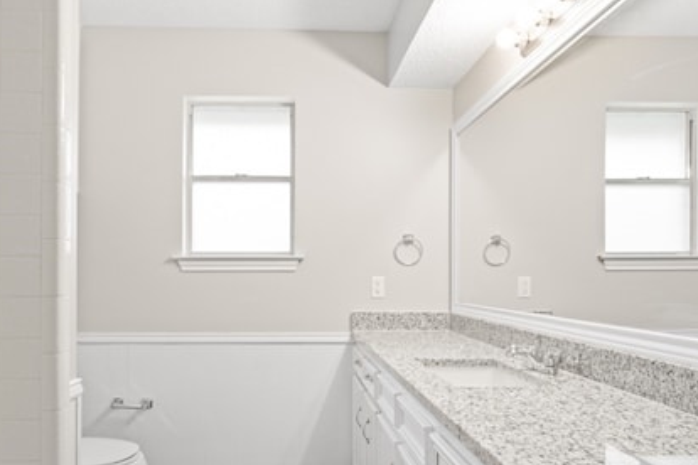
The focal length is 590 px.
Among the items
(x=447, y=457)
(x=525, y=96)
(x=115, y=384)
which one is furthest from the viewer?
(x=115, y=384)

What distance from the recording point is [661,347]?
1439 mm

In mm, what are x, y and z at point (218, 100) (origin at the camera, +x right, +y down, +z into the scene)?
(-708, -708, 3191)

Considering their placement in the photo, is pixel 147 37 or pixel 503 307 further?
pixel 147 37

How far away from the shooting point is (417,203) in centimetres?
322

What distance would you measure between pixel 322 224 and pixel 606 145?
1660mm

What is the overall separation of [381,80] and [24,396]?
251cm

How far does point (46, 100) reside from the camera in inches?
50.7

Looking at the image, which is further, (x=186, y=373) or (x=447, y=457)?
(x=186, y=373)

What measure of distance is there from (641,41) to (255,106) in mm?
2133

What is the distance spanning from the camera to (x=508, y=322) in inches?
96.5

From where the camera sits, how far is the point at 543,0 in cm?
214

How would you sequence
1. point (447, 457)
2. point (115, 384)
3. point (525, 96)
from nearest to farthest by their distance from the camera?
point (447, 457)
point (525, 96)
point (115, 384)

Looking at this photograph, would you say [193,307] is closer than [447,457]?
No

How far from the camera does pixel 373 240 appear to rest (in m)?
3.19

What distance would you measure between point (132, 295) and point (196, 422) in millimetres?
751

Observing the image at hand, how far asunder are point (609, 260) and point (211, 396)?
212 cm

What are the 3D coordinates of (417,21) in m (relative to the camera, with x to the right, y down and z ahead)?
(0.28, -0.88, 2.55)

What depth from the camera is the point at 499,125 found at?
2.65 m

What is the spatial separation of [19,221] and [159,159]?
1894 mm

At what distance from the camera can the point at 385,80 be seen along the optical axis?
10.7 feet

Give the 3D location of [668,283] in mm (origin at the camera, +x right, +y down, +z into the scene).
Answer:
(759, 126, 1454)

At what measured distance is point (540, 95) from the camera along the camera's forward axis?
225 cm
